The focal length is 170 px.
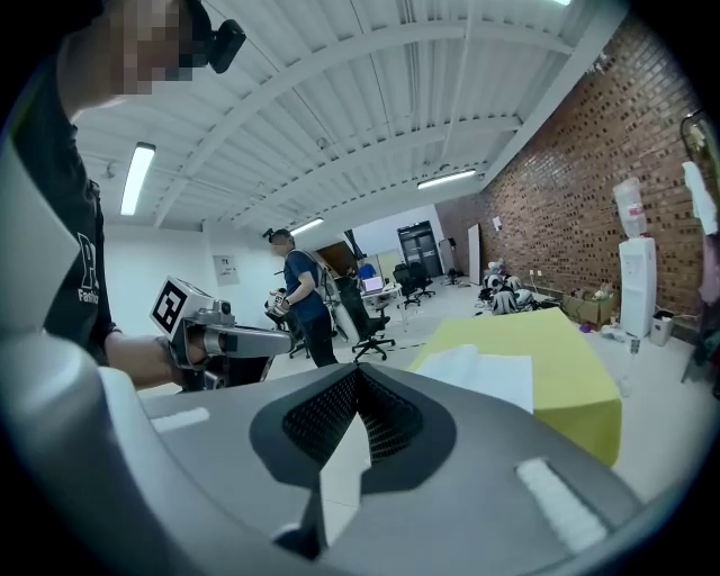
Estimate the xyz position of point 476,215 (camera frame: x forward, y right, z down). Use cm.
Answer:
(422.2, 337.5, -196.2)

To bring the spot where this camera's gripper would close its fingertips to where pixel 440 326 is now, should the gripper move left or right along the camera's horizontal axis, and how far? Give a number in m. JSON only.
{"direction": "right", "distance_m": 0.432}

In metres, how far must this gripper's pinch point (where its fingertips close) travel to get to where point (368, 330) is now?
1.988

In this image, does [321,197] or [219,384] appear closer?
[219,384]

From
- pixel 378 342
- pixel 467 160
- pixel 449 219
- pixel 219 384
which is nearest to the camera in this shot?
pixel 219 384

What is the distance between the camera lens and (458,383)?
0.361 metres

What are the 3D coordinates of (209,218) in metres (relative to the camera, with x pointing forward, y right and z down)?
(2.550, -2.940, -1.243)

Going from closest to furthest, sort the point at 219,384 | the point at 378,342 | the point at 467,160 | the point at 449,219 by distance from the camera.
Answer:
1. the point at 219,384
2. the point at 378,342
3. the point at 467,160
4. the point at 449,219

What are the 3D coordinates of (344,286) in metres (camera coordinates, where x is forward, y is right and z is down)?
(2.030, -0.193, 0.045)

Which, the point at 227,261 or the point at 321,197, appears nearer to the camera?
the point at 227,261

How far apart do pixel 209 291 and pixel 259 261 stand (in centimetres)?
142.7

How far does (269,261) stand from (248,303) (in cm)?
131.7

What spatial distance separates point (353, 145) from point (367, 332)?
2557mm

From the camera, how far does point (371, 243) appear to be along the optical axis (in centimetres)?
539.1

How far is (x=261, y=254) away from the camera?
3788 mm

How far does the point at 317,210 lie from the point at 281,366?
11.342 ft

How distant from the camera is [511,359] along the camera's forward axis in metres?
0.384

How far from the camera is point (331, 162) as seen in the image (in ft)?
7.454

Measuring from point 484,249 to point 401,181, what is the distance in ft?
10.298

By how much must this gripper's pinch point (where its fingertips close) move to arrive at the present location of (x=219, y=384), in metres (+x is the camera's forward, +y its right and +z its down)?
(0.053, -0.172, 0.076)

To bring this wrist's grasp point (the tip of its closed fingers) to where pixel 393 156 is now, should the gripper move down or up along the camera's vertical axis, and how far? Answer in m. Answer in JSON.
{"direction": "up", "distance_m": 2.177}

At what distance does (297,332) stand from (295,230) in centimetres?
221.9

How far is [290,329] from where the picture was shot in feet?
8.690

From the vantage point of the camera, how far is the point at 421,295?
195.59 inches

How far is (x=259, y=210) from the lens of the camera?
9.165 ft

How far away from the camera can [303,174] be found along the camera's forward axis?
2399 millimetres

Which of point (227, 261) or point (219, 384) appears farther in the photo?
point (227, 261)
